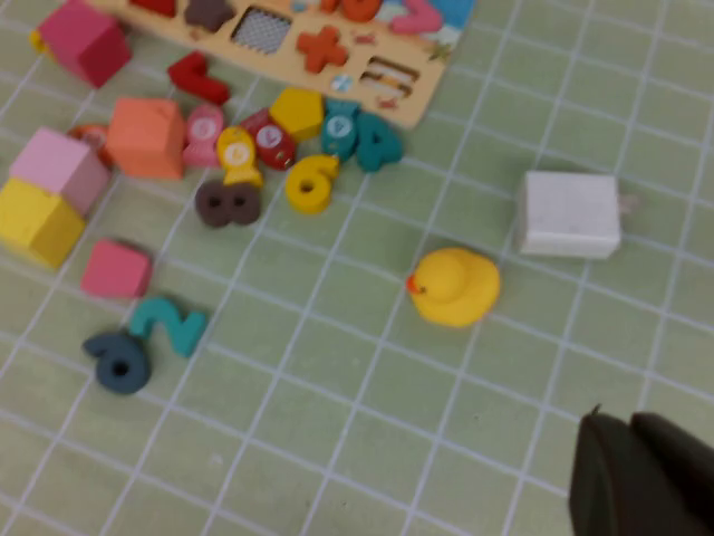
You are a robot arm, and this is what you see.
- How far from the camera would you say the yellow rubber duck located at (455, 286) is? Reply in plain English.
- It's about 384 millimetres away.
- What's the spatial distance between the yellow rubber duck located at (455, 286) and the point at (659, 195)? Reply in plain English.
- It comes to 171 millimetres.
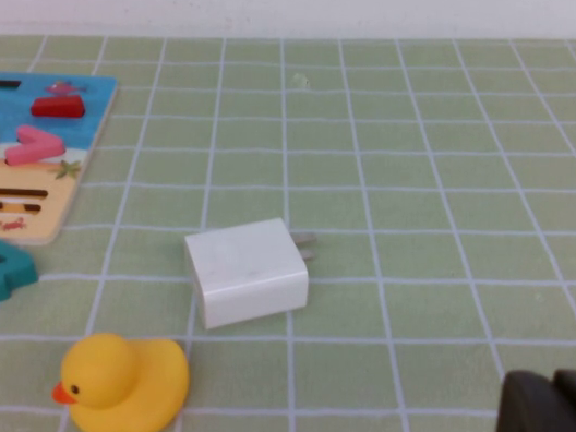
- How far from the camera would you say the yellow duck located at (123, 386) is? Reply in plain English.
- It's about 271 millimetres away.
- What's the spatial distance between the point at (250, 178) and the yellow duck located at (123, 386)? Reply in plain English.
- It comes to 202 millimetres.
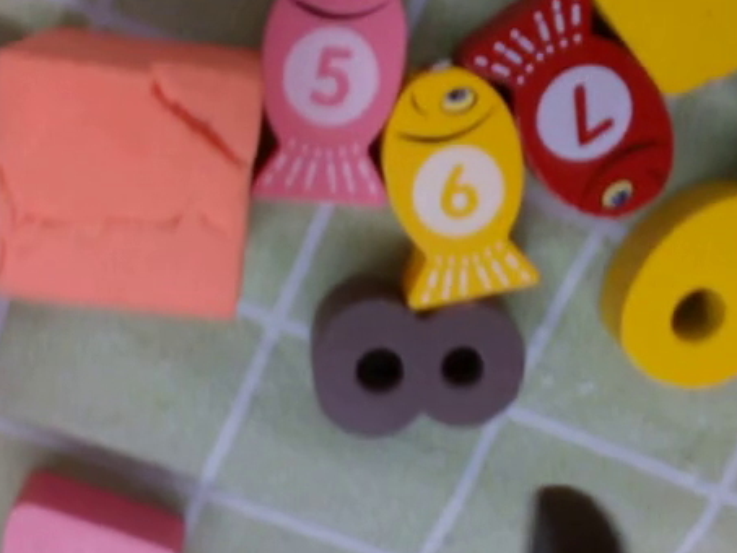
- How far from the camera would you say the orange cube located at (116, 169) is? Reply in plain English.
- It's about 139 millimetres away.
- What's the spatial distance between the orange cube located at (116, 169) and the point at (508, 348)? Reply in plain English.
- It comes to 79 millimetres.
